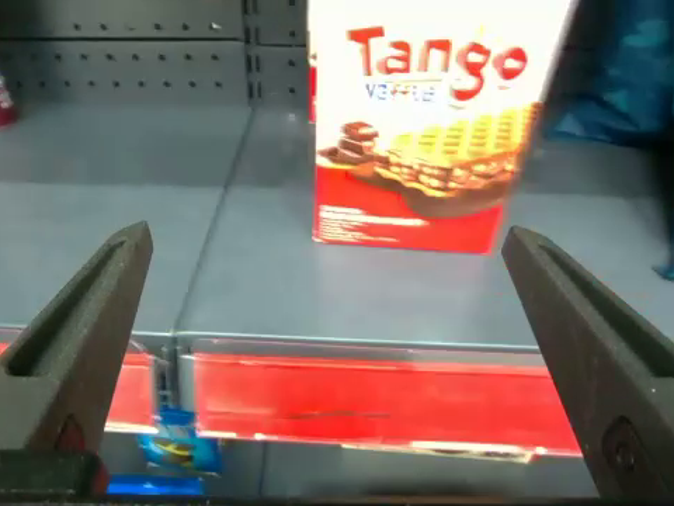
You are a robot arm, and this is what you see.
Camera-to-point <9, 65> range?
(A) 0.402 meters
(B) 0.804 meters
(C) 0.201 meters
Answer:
(A)
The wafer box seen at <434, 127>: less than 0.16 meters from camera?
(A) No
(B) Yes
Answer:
(A)
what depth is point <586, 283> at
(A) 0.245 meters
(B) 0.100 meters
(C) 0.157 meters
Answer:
(B)
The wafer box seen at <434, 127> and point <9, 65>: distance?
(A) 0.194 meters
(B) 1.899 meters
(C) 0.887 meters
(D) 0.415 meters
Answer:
(D)
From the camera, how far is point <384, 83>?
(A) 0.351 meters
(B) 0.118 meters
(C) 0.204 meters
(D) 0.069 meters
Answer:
(C)
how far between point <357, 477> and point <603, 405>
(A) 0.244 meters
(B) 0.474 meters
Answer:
(B)
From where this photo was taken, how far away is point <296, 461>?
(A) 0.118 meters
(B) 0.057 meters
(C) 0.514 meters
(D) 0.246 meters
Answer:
(C)
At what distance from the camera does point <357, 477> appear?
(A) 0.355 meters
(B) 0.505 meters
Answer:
(B)
